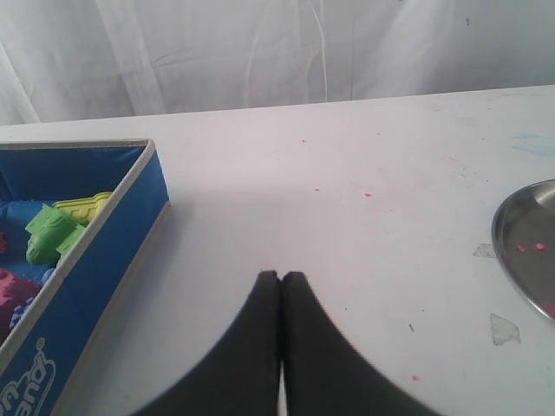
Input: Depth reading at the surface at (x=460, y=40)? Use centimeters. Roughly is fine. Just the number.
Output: 73
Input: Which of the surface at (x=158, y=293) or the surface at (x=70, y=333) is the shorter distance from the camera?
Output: surface at (x=70, y=333)
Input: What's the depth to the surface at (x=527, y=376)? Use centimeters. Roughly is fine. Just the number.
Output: 31
